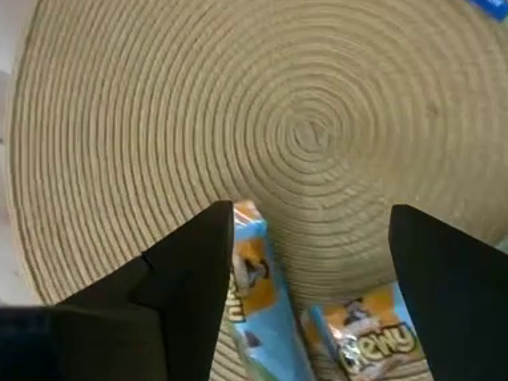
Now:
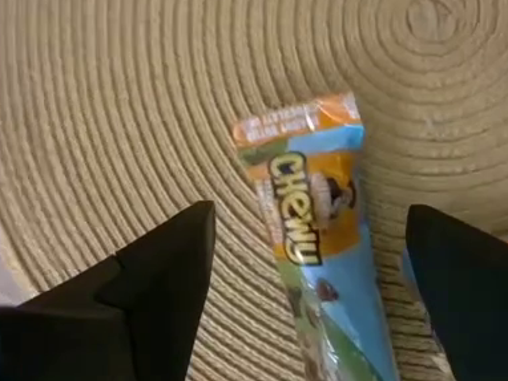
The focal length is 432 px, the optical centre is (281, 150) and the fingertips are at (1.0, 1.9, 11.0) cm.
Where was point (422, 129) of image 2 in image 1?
[316, 214]
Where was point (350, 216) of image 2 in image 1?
[265, 284]
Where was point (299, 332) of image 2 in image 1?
[246, 370]
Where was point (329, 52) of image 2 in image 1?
[248, 165]
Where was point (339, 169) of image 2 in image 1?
[251, 252]
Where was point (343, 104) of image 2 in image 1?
[249, 206]
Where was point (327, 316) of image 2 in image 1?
[255, 359]
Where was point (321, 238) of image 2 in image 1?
[243, 302]
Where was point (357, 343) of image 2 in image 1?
[279, 378]
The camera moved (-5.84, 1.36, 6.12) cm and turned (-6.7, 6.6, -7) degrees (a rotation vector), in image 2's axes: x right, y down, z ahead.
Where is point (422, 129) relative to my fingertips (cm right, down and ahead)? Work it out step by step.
Same point in image 1: (316, 214)
Lens distortion: small
With the camera's turn undone = (316, 214) rotated by (6.7, -6.6, 7) degrees = (261, 164)
Parallax in x = 261 − 422 = -161 px
Pixels from centre = 261 − 281 = -20 px
Depth = (focal length × move right − pixels from centre × move ahead) / parallax = (432 × (-5.84) − (-20) × 6.12) / (-161) = (-2522.88 − (-122.4)) / (-161) = -2400.48 / (-161) = 14.9 cm
Right of the camera = (x − centre x) × depth / focal length = (422 − 281) × 14.9 / 432 = 4.9 cm
Down from the camera = (y − centre y) × depth / focal length = (129 − 150) × 14.9 / 432 = -0.7 cm
From the fingertips = (right, down, depth) − fingertips = (4.9, -0.7, 14.9) − (1.0, 1.9, 11.0) = (3.9, -2.6, 3.9) cm
If I closed now, would that point be between the fingertips? no
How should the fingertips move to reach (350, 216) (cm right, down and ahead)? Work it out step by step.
Same point in image 1: (265, 284)
Lens distortion: small
With the camera's turn undone = (265, 284) rotated by (6.7, -6.6, 7) degrees = (203, 226)
Parallax in x = 203 − 350 = -147 px
Pixels from centre = 203 − 281 = -78 px
Depth = (focal length × move right − pixels from centre × move ahead) / parallax = (432 × (-5.84) − (-78) × 6.12) / (-147) = (-2522.88 − (-477.36)) / (-147) = -2045.52 / (-147) = 13.9 cm
Right of the camera = (x − centre x) × depth / focal length = (350 − 281) × 13.9 / 432 = 2.2 cm
Down from the camera = (y − centre y) × depth / focal length = (216 − 150) × 13.9 / 432 = 2.1 cm
From the fingertips = (right, down, depth) − fingertips = (2.2, 2.1, 13.9) − (1.0, 1.9, 11.0) = (1.2, 0.2, 2.9) cm
If I closed now, would that point be between the fingertips? no
